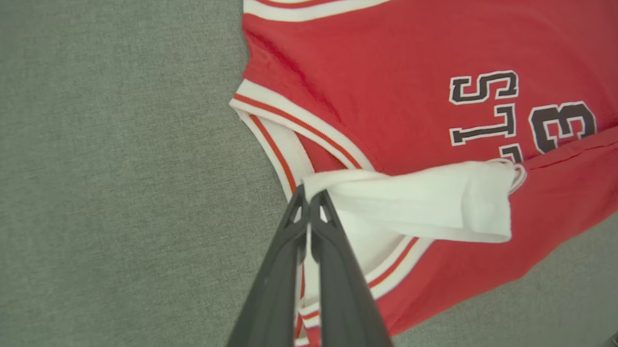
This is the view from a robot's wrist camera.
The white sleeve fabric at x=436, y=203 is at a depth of 127 millimeters.
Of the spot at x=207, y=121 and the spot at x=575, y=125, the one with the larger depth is the spot at x=575, y=125.
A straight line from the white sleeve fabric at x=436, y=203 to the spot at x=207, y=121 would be 133 millimeters long.
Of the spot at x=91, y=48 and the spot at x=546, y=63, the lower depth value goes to the spot at x=91, y=48.
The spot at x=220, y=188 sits 138 millimeters from the camera.
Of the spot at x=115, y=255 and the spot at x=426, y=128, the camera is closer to the spot at x=115, y=255.
